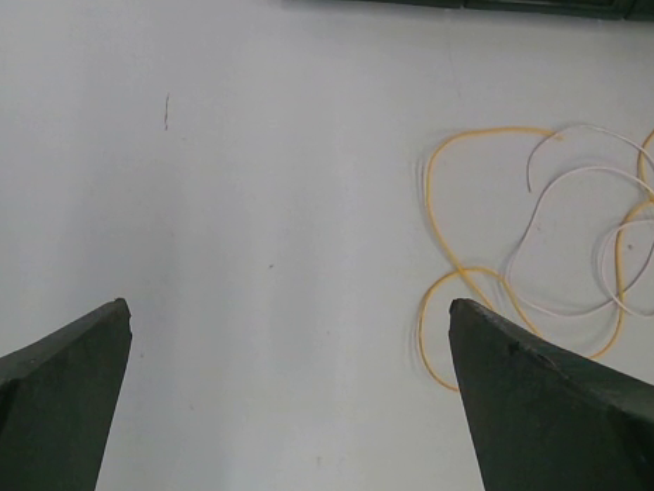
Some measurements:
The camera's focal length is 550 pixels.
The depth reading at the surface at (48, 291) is 12.8 inches.
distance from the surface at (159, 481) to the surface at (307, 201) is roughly 7.7 inches
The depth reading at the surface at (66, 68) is 13.8 inches.
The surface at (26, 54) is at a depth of 13.7 inches.
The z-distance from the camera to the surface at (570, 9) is 15.8 inches.
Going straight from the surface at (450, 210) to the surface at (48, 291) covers 10.5 inches.
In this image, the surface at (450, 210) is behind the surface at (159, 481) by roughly 2.5 inches.
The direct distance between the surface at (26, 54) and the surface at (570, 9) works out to 14.8 inches.
